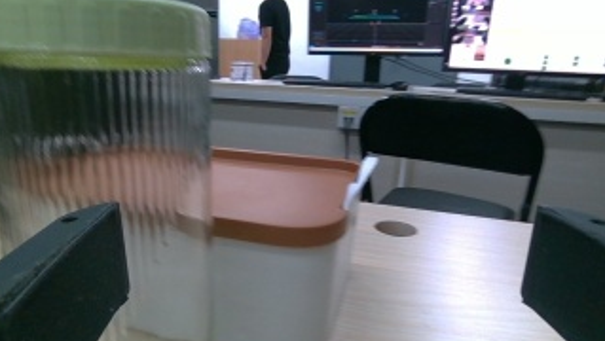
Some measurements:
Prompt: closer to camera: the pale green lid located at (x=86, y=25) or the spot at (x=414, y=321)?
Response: the pale green lid located at (x=86, y=25)

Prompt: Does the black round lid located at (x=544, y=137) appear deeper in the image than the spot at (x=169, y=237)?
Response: no black round lid in this image

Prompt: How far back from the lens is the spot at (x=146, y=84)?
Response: about 12.6 centimetres

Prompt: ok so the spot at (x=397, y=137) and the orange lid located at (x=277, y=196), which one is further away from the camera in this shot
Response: the spot at (x=397, y=137)

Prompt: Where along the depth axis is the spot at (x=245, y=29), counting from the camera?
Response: about 453.3 centimetres

